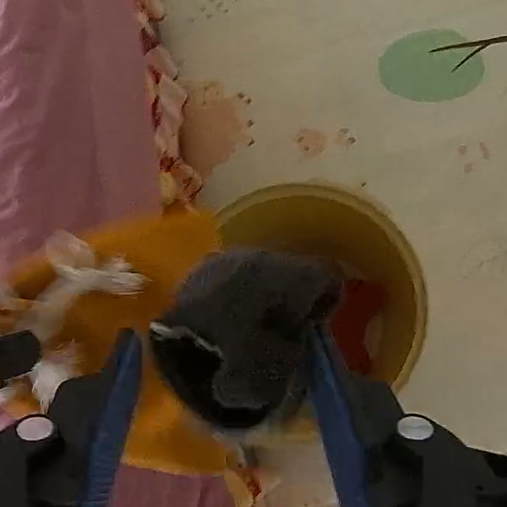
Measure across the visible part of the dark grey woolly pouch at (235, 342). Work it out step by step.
Real span ≈ 5.5 cm
Endpoints: (208, 426), (267, 249)
Span in pixels = √((267 − 208)² + (426 − 249)²) = 187 px
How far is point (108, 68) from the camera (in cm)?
49.3
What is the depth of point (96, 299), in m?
0.201
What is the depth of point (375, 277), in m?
0.670
